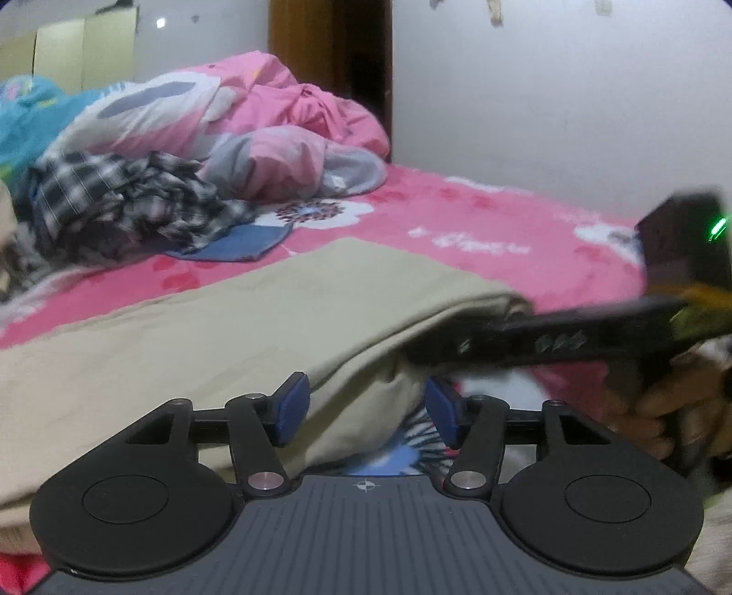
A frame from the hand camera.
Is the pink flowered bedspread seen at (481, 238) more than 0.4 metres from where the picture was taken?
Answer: Yes.
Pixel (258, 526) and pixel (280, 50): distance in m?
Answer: Just about 2.595 metres.
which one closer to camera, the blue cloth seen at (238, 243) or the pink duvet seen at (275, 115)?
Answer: Closer: the blue cloth
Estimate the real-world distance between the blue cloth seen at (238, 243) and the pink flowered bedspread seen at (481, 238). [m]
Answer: That's roughly 0.398 metres.
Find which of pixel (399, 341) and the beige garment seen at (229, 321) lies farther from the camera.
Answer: The beige garment seen at (229, 321).
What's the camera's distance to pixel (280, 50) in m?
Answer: It's roughly 1.847 metres from the lens.
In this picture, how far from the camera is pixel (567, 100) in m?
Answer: Estimated at 1.168 metres.
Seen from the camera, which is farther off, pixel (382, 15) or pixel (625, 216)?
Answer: Pixel (382, 15) is the more distant one.
